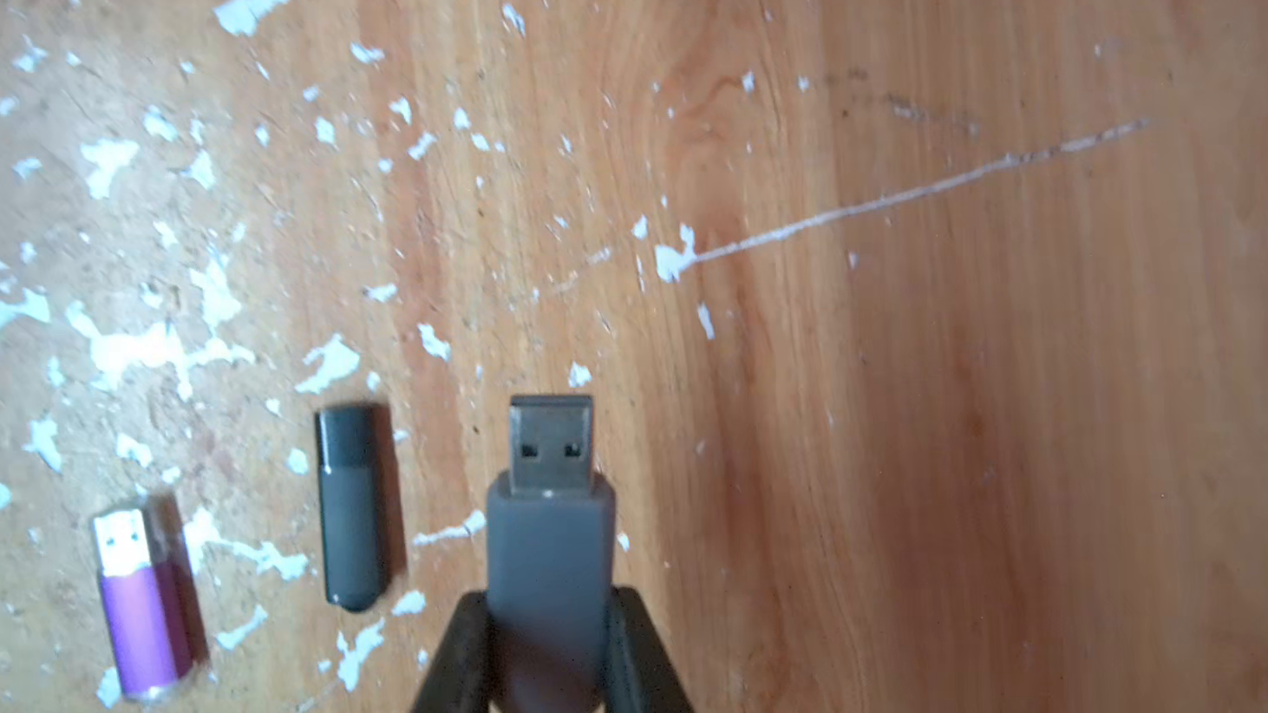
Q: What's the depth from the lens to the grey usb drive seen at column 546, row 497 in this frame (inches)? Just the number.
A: 3
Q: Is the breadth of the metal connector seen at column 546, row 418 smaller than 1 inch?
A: yep
